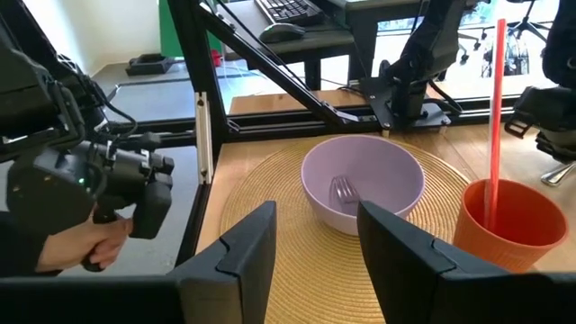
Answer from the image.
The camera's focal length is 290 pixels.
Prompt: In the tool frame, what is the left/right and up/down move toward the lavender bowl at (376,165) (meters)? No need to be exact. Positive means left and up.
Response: -0.11, -0.09

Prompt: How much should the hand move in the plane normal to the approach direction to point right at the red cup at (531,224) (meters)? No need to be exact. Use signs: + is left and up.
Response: -0.22, -0.10

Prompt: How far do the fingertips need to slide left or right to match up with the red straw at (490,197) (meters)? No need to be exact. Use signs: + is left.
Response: -0.18

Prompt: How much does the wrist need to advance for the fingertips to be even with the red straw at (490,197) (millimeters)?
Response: 161

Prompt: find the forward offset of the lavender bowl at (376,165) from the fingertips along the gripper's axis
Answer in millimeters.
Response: 288

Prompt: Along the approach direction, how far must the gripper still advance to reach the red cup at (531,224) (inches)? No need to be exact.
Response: 6

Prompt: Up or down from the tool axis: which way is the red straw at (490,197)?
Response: down

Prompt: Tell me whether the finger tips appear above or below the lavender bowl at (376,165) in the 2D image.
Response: below

